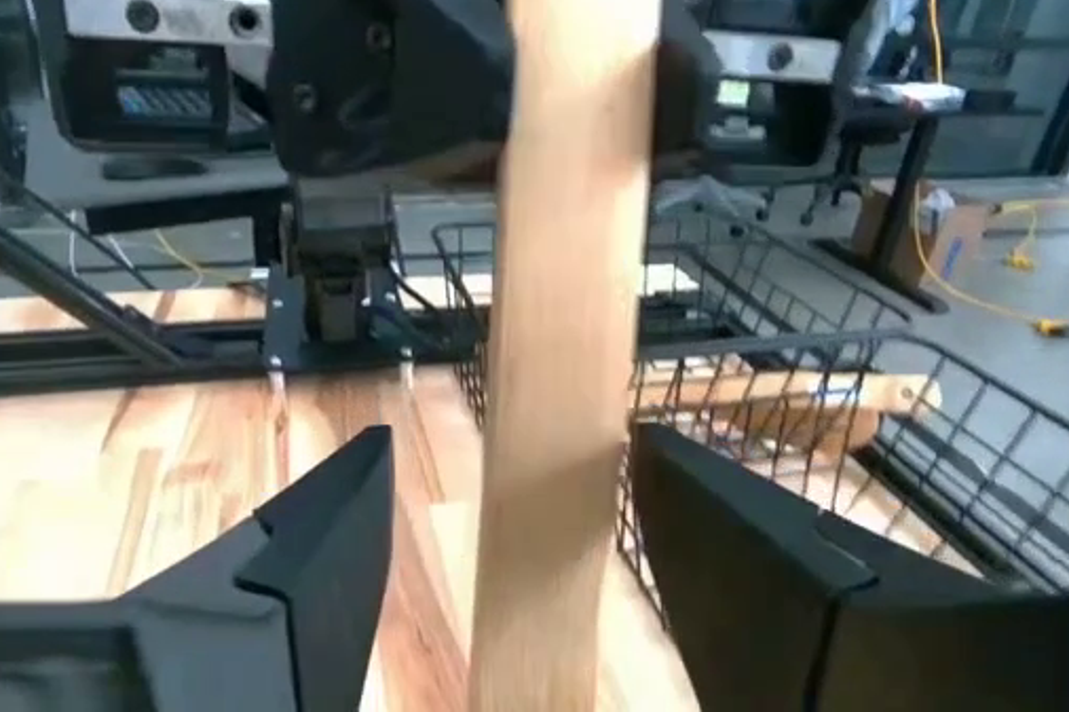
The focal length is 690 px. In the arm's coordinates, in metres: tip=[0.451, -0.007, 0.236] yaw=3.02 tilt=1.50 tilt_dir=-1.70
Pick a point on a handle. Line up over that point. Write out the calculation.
Handle: pixel (567, 353)
Spot straight below the gripper: (524, 447)
Gap right in the image ≈ 0.006 m
Gap up in the image ≈ -0.004 m
Image right, in the arm's axes = (cos(yaw), sin(yaw)) = (cos(3.02), sin(3.02)) = (-0.993, 0.121)
Image up, in the arm's axes = (-sin(yaw), cos(yaw)) = (-0.121, -0.993)
Move = gap right * image right + gap up * image up = 0.006 * (-0.993, 0.121) + (-0.004) * (-0.121, -0.993) = (-0.005, 0.005) m
Goal = tip + move = (0.451, -0.007) + (-0.005, 0.005) = (0.446, -0.002) m
Length of the move = sqrt((-0.005)^2 + 0.005^2) = 0.007 m
Lined up already (within 0.02 m)? 0.007 < 0.02, so yes
